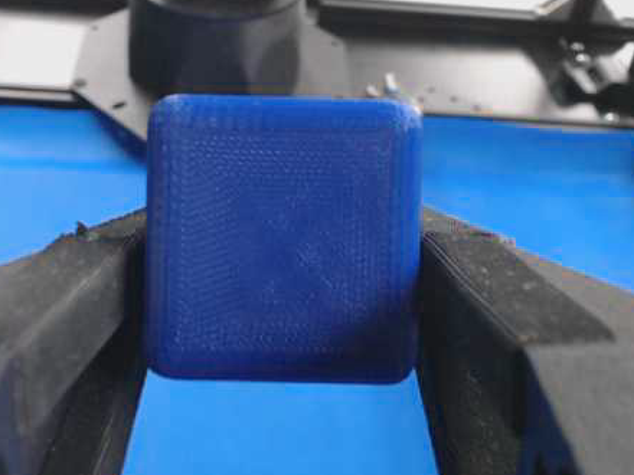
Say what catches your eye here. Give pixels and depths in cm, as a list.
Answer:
- block [283,238]: 12.8 cm

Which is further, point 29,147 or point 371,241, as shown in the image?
point 29,147

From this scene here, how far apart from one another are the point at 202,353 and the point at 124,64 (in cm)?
56.5

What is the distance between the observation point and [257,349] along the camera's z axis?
0.424 feet

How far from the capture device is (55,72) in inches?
27.27

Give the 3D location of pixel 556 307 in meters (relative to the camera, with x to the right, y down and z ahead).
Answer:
(0.027, 0.008, 0.105)

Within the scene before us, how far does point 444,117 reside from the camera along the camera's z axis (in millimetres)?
663

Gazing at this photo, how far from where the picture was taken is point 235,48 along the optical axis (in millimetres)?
606

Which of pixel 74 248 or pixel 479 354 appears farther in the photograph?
pixel 74 248

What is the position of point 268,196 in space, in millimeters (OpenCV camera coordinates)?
(-7, -6, 127)

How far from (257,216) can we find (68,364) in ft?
0.114

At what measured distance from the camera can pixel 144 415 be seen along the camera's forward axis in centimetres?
47.8

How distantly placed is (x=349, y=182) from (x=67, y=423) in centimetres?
5.1

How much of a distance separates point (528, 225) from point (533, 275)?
0.518 m

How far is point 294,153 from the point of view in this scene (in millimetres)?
126

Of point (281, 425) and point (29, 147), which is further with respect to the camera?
point (29, 147)

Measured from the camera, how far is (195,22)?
0.592 meters

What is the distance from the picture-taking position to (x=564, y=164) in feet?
2.182
